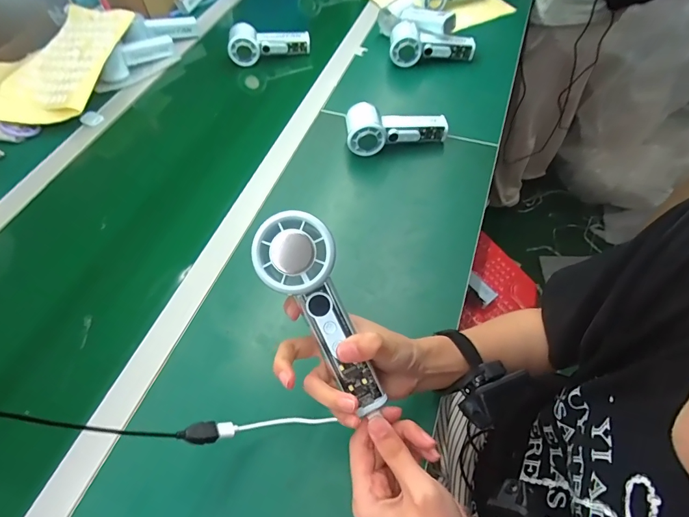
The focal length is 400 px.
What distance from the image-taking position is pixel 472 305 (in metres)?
0.783

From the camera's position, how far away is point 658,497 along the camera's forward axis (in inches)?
9.07

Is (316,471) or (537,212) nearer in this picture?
(316,471)

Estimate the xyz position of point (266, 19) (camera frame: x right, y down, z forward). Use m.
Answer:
(-0.250, -0.771, 1.296)

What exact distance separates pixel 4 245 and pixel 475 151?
0.819 meters

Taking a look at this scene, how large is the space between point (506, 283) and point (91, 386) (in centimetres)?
87.8

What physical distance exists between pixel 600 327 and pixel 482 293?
0.498 m

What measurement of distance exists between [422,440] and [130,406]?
0.285m

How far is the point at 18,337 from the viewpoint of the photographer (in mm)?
727

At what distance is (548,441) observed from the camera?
38.9 cm

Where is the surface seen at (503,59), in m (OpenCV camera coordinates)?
(0.310, -0.387, 0.783)

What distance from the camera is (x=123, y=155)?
2.641 feet

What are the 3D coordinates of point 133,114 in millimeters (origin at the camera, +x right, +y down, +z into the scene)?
(-436, -297, 830)

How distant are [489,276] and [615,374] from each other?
0.568m

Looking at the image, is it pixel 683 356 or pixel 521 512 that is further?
pixel 521 512

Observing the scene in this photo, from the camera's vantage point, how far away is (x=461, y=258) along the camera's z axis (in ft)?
1.762

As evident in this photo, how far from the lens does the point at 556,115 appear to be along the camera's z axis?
3.857 feet

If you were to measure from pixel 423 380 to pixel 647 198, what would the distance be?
60.77 inches

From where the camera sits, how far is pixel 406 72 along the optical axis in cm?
80.4

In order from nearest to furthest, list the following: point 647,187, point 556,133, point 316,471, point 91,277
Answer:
point 316,471, point 91,277, point 556,133, point 647,187

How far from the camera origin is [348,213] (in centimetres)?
54.4

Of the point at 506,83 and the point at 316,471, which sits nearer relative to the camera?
the point at 316,471

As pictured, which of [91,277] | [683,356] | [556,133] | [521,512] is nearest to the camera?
[683,356]
